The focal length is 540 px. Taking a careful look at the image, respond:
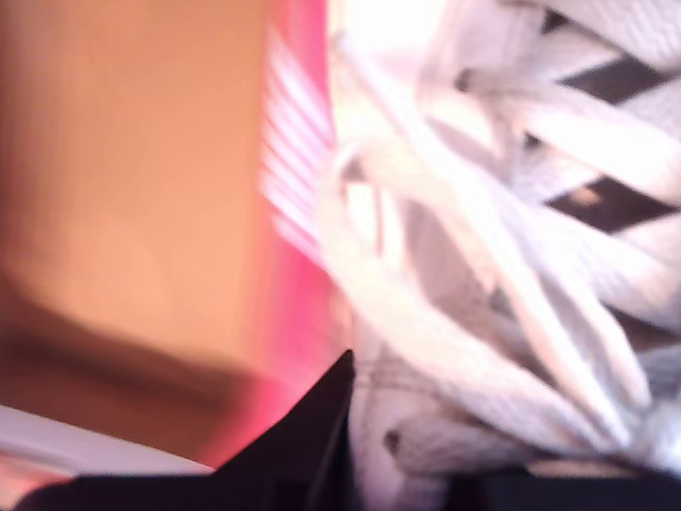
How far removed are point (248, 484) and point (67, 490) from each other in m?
0.018

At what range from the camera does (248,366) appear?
335 mm

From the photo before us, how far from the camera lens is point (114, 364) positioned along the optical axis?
358mm

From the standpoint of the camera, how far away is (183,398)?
1.145ft

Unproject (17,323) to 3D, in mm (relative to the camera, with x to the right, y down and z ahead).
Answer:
(-212, 45, 365)

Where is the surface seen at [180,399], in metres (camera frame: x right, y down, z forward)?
(-0.102, 0.092, 0.349)

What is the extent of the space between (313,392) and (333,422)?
13 millimetres

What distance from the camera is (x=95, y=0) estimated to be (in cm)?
28.6

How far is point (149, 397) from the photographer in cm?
35.3

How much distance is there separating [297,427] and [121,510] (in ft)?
0.135

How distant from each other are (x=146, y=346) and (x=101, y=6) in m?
0.198

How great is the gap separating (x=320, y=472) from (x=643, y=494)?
4.3 centimetres

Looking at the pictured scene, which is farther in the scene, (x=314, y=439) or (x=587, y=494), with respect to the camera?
(x=314, y=439)

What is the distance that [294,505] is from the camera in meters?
0.065

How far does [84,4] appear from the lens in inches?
11.34

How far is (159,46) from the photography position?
29.5 cm

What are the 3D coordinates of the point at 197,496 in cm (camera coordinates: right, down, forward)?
(-1.4, 2.4, 5.5)

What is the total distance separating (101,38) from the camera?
29.7 cm

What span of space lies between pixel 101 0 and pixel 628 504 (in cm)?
32.0
